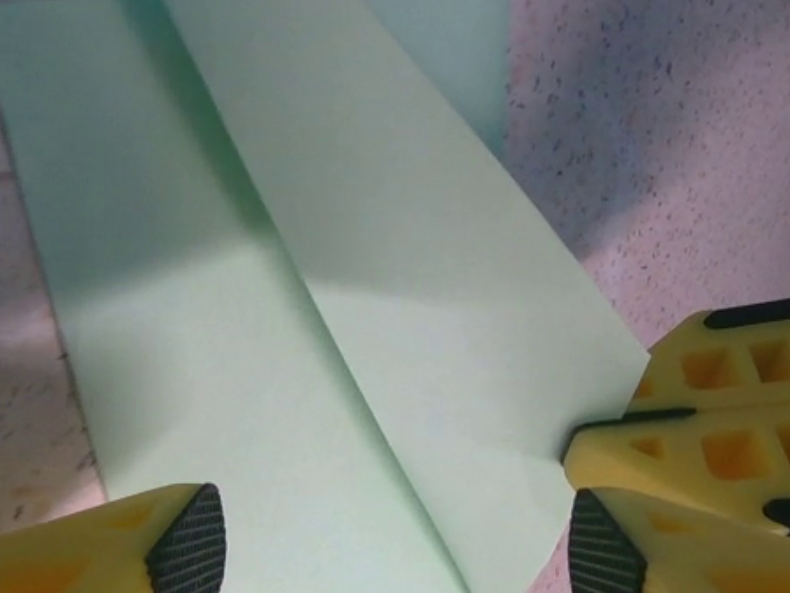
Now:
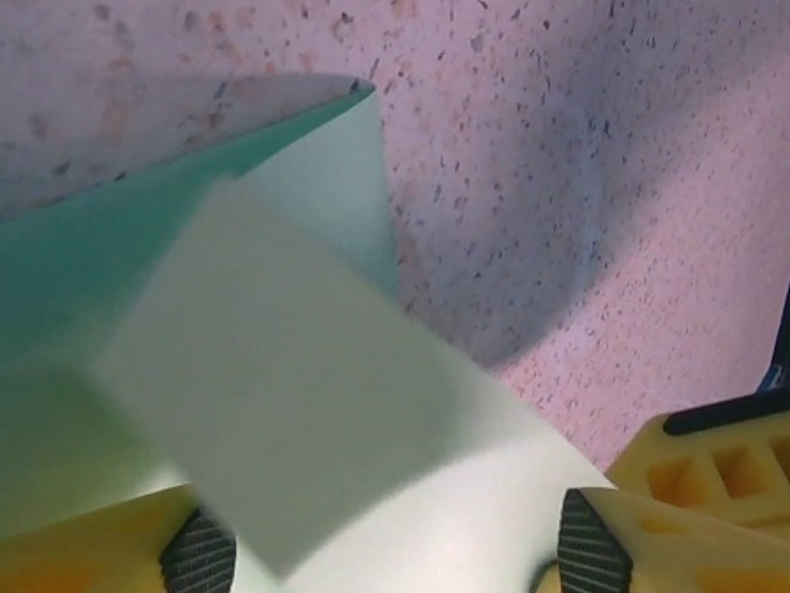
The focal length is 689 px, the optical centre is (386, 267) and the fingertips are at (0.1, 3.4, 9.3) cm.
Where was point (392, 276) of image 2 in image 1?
[499, 147]
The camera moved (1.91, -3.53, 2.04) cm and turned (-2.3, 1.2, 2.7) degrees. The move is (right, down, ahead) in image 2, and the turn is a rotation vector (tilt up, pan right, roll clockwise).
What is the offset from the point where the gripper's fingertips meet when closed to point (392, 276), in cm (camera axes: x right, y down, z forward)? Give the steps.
Match in image 1: (499, 147)
Lens distortion: small
With the camera's turn undone = (499, 147) rotated by (2.3, -1.2, -2.7) degrees = (479, 114)
Disparity in y = 114 − 276 = -162 px
Pixels from centre = 114 − 267 = -153 px
Depth = (focal length × move down − pixels from centre × move ahead) ÷ disparity = (689 × (-3.53) − (-153) × 2.04) ÷ (-162) = (-2432.17 − (-312.12)) ÷ (-162) = -2120.05 ÷ (-162) = 13.1 cm
Right of the camera = (x − centre x) × depth ÷ focal length = (392 − 386) × 13.1 ÷ 689 = 0.1 cm
Down from the camera = (y − centre y) × depth ÷ focal length = (276 − 267) × 13.1 ÷ 689 = 0.2 cm
From the fingertips = (right, down, depth) − fingertips = (0.1, 0.2, 13.1) − (0.1, 3.4, 9.3) = (0.0, -3.2, 3.8) cm
If I closed now, would that point be between the fingertips? no
